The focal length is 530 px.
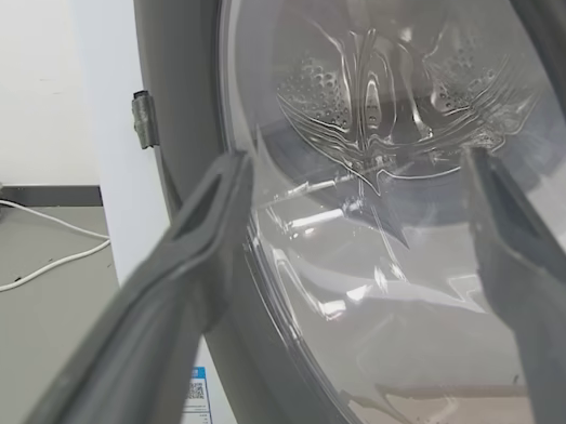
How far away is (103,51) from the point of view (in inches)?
17.88

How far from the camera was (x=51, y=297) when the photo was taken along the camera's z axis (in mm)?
1007

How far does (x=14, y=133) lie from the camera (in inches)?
46.18

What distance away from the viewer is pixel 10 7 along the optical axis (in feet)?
3.352

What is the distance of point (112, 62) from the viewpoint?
0.458 metres

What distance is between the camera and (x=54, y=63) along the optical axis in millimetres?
1073
